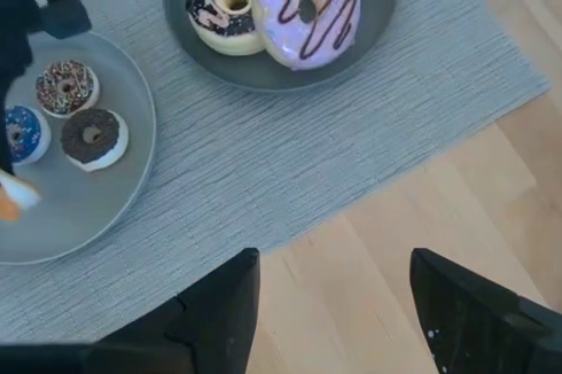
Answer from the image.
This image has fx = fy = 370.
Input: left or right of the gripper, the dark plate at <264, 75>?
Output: left
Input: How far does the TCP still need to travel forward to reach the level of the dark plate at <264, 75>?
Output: 22.3 cm
